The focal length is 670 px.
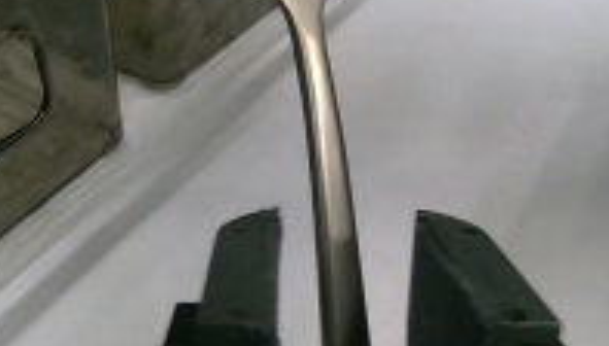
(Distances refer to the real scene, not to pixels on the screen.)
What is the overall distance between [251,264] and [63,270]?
4.97 inches

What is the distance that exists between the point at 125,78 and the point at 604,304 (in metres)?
0.19

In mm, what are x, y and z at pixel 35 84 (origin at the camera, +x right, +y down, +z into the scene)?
(-104, -34, 259)

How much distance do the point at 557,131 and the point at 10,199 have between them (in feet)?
0.67

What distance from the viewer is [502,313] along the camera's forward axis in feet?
0.25

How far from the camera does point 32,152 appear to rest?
19.9cm

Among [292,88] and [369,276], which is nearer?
[369,276]

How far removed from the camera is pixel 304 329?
0.623 ft

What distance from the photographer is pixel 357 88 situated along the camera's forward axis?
282mm

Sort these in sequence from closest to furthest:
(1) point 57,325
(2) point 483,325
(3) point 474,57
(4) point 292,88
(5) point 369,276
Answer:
(2) point 483,325 < (1) point 57,325 < (5) point 369,276 < (4) point 292,88 < (3) point 474,57

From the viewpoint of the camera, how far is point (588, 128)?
275 millimetres

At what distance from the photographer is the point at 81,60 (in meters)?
0.20

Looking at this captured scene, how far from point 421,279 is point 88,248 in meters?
0.14

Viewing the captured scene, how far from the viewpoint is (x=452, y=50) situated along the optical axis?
0.31 meters

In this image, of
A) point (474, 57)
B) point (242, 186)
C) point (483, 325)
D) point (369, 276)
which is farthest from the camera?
point (474, 57)

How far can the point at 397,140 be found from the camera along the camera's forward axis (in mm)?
258

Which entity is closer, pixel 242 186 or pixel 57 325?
pixel 57 325

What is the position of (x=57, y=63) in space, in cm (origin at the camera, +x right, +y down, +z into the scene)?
(-7.2, -3.1, 19.5)

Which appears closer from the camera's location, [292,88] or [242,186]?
[242,186]

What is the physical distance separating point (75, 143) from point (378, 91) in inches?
4.95

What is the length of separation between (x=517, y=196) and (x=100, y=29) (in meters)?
0.15

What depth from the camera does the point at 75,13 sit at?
0.20m

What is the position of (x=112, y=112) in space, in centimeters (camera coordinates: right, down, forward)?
(-6.5, -2.0, 22.9)
